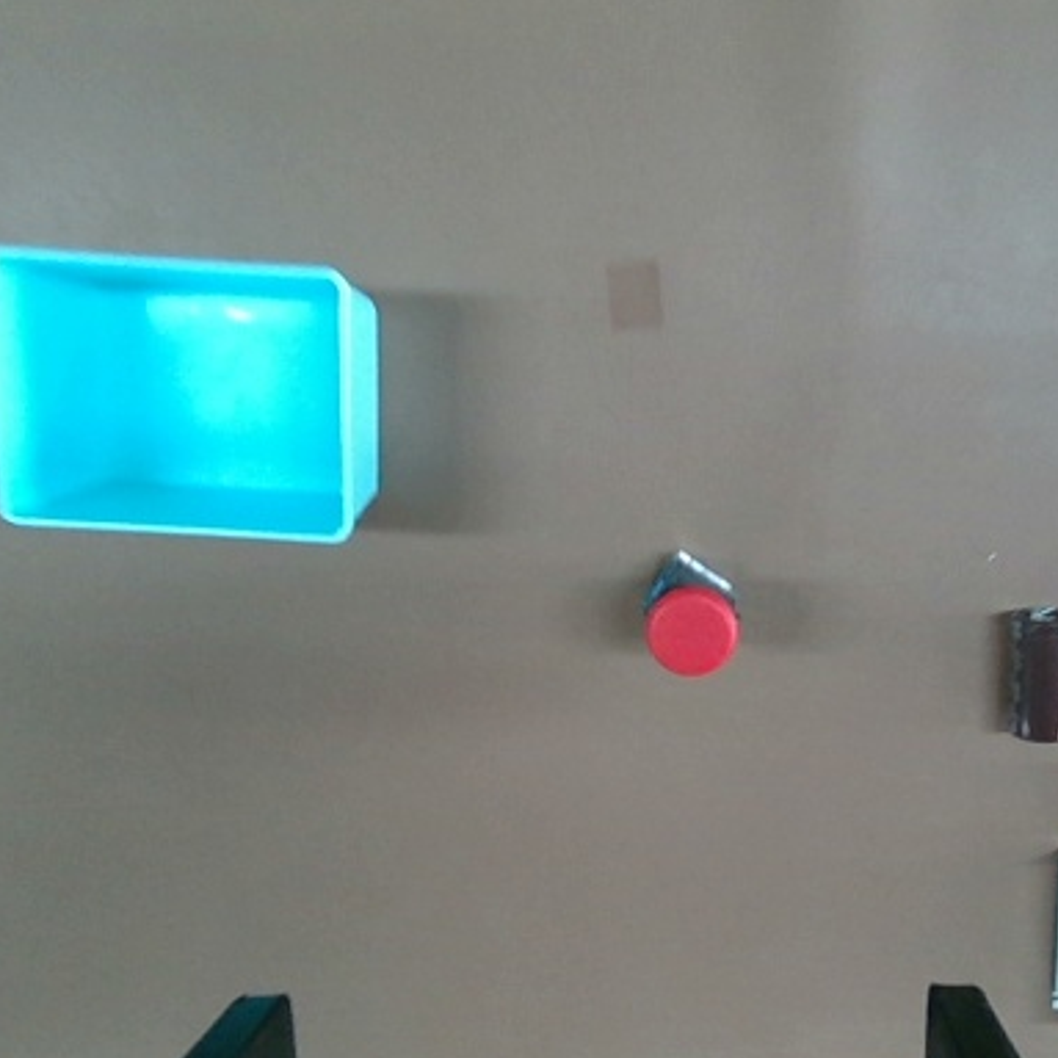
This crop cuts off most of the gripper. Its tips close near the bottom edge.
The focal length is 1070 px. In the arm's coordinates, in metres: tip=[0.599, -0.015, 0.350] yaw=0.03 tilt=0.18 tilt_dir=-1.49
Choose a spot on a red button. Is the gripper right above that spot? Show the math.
Red button: at (691, 625)
Going straight down, the gripper lands at: (655, 543)
Error right in the picture ≈ 0.015 m
Error up in the picture ≈ -0.019 m
Picture right, in the arm's axes = (cos(yaw), sin(yaw)) = (cos(0.03), sin(0.03)) = (1.000, 0.030)
Picture up, in the arm's axes = (-sin(yaw), cos(yaw)) = (-0.030, 1.000)
Move = error right * picture right + error up * picture up = 0.015 * (1.000, 0.030) + (-0.019) * (-0.030, 1.000) = (0.016, -0.019) m
Goal = tip + move = (0.599, -0.015) + (0.016, -0.019) = (0.615, -0.034) m
Distance to move = sqrt(0.016^2 + (-0.019)^2) = 0.025 m
Lined up (within 0.02 m)? 0.025 >= 0.02, so no
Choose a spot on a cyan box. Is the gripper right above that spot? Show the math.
Cyan box: at (183, 515)
Going straight down, the gripper lands at: (655, 543)
Error right in the picture ≈ -0.203 m
Error up in the picture ≈ 0.027 m
Picture right, in the arm's axes = (cos(yaw), sin(yaw)) = (cos(0.03), sin(0.03)) = (1.000, 0.030)
Picture up, in the arm's axes = (-sin(yaw), cos(yaw)) = (-0.030, 1.000)
Move = error right * picture right + error up * picture up = -0.203 * (1.000, 0.030) + 0.027 * (-0.030, 1.000) = (-0.204, 0.021) m
Goal = tip + move = (0.599, -0.015) + (-0.204, 0.021) = (0.395, 0.006) m
Distance to move = sqrt((-0.204)^2 + 0.021^2) = 0.205 m
Lined up (within 0.02 m)? 0.205 >= 0.02, so no
